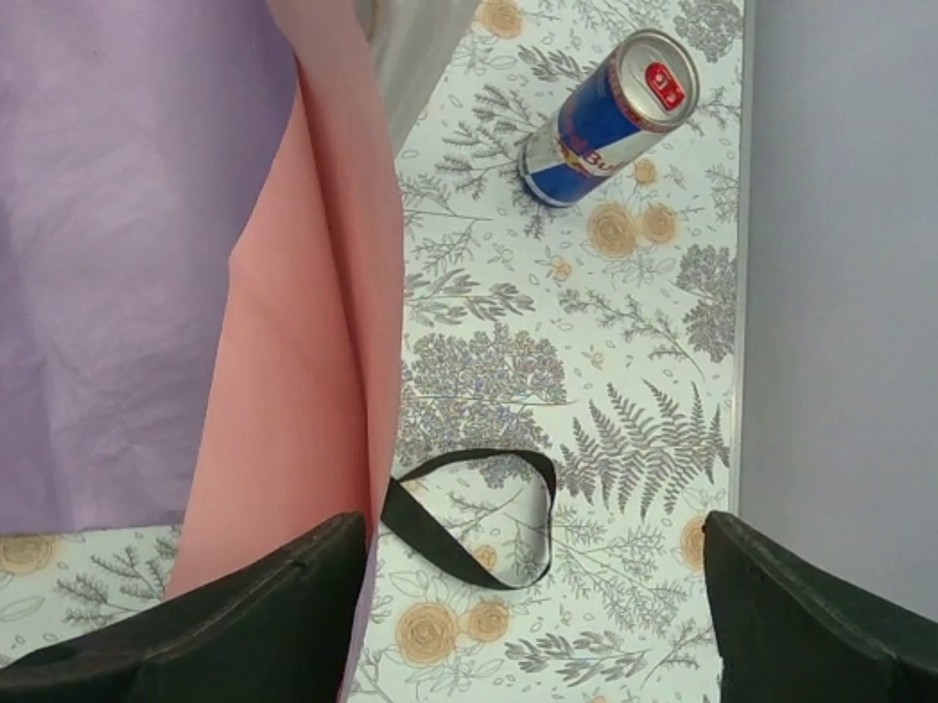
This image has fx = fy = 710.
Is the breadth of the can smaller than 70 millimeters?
Yes
